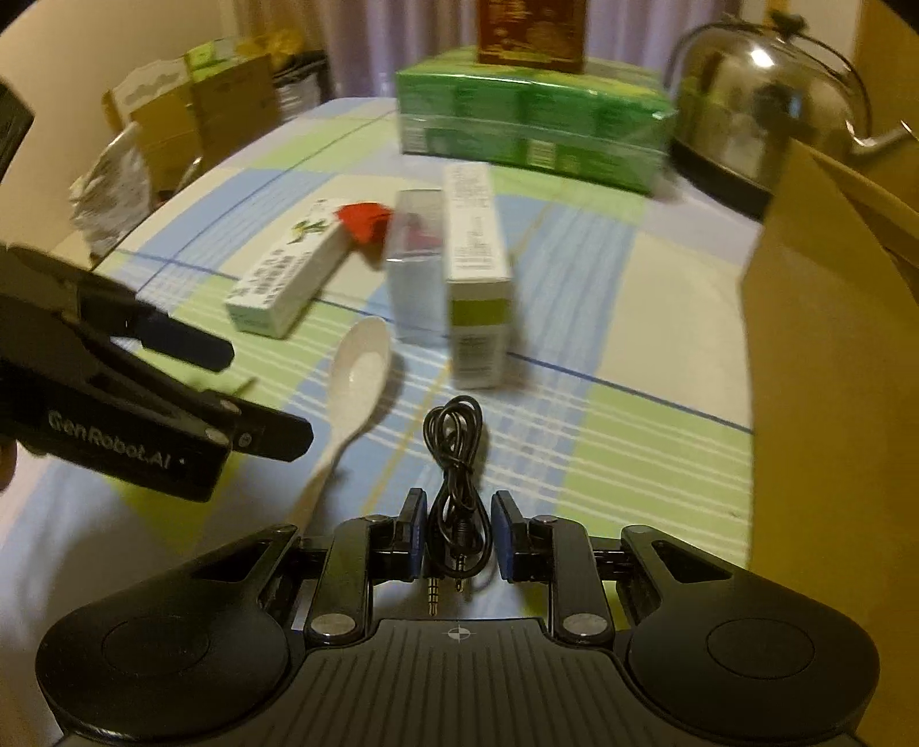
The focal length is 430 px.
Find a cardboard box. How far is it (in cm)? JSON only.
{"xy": [477, 268], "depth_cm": 16.7}
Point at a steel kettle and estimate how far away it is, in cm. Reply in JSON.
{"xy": [751, 92], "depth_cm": 26.4}
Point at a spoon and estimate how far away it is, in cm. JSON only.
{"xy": [359, 372], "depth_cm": 22.2}
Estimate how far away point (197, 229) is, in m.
0.34
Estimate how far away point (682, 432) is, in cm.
19.7
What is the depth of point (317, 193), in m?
0.35
